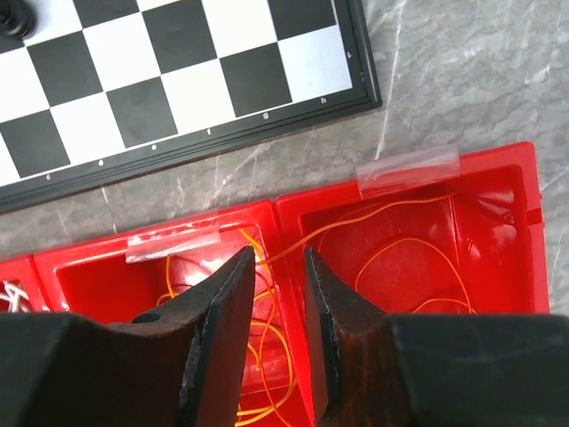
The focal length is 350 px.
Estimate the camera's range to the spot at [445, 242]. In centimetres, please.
Somewhere near 24.2 centimetres.
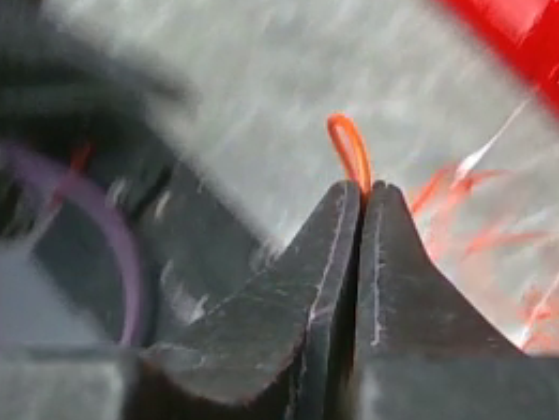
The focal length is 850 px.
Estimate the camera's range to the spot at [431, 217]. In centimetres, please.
Somewhere near 48.7 centimetres.
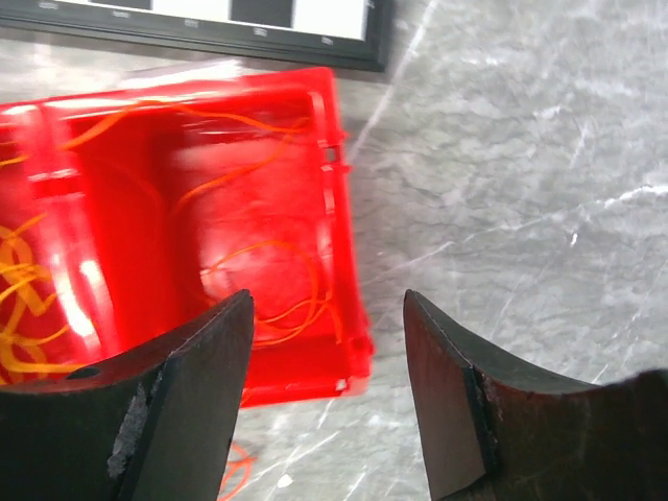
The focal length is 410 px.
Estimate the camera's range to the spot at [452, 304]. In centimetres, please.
Somewhere near 27.5 centimetres.
